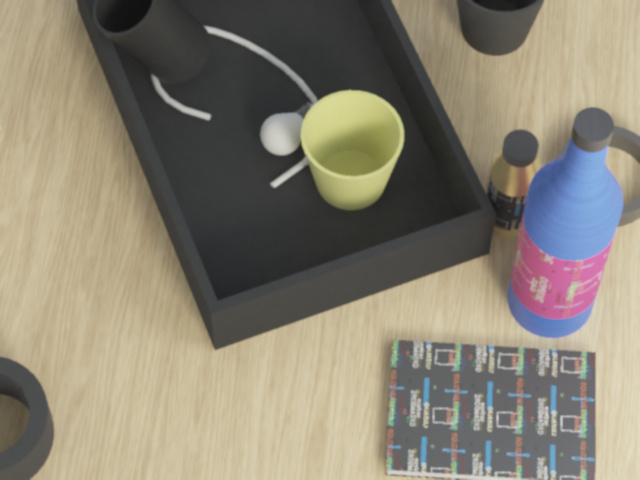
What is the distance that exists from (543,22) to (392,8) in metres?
0.168

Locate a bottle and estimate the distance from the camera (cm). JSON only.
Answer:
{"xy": [512, 180], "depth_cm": 168.3}

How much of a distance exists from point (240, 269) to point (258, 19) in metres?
0.265

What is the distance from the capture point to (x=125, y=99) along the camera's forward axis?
1.747 metres

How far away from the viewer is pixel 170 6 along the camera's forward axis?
175.8 cm

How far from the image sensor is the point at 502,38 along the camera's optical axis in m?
1.821

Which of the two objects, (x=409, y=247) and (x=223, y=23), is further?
(x=223, y=23)

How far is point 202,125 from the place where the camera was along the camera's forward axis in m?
1.819

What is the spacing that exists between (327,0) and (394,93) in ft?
0.395

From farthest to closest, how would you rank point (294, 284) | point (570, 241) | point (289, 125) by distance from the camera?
point (289, 125)
point (294, 284)
point (570, 241)

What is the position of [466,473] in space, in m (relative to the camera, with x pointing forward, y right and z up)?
(1.652, 0.122, -0.195)

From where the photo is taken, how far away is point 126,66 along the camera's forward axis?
1.848m

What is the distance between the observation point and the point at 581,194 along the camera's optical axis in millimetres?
1531

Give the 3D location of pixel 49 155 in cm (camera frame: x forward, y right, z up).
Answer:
(180.7, -24.7, 7.7)

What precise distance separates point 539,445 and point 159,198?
1.294ft

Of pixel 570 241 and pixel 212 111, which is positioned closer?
pixel 570 241

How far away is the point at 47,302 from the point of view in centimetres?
173.9

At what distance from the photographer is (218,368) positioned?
1710 mm
